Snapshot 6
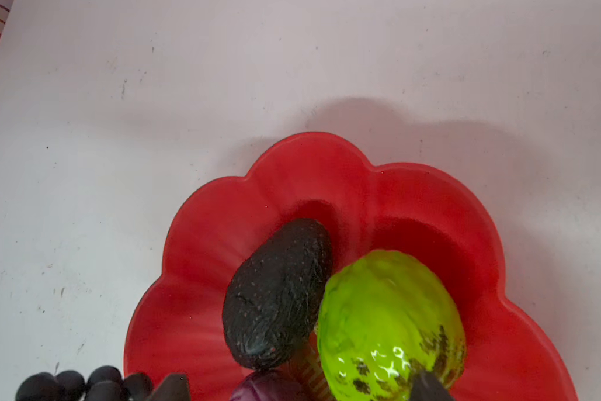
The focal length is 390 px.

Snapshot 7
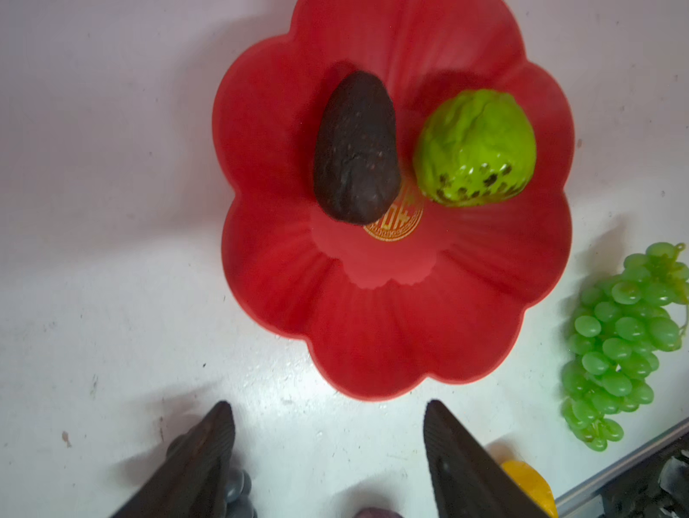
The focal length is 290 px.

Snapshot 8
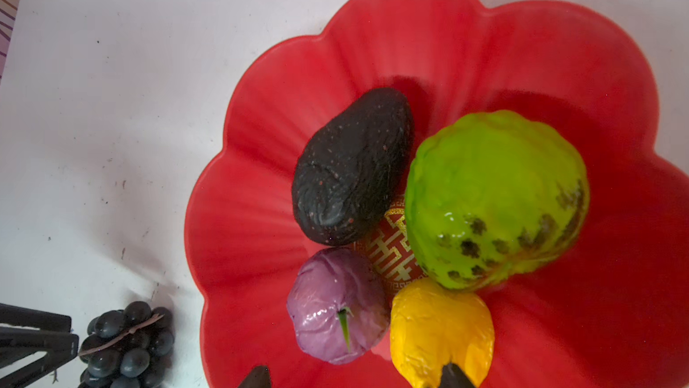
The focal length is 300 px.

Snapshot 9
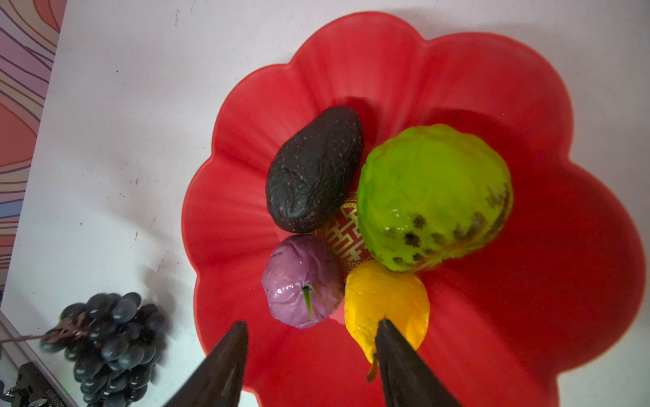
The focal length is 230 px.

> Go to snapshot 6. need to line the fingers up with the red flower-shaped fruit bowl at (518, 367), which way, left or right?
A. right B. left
A
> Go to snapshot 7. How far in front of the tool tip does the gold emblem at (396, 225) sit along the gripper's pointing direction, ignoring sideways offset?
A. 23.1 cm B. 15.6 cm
B
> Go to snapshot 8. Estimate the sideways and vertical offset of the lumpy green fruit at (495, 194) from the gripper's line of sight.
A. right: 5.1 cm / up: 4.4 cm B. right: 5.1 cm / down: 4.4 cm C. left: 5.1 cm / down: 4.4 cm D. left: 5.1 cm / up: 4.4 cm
A
